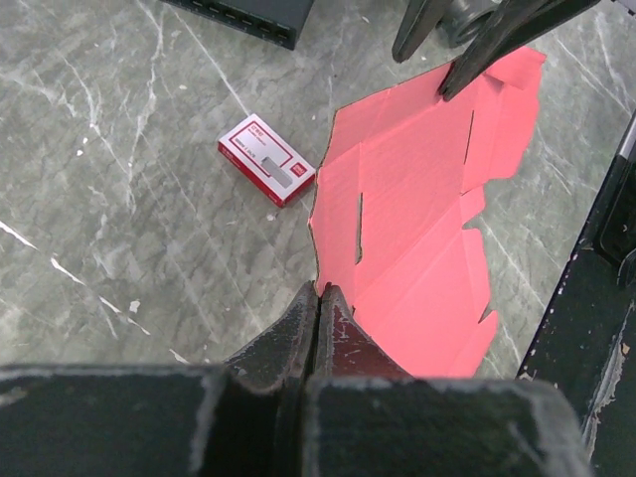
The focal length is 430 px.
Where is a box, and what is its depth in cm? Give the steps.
Pixel: (256, 149)
Opposite edges: (233, 129), (300, 191)
Size in the image = √((300 − 233)² + (191 − 129)²) = 91 px
Actual size ≈ 7.0 cm
Distance from the camera = focal length × actual size ÷ size in the image = 430 × 7.0 ÷ 91 = 33.1 cm
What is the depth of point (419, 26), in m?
0.173
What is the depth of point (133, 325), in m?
0.280
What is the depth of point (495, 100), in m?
0.259
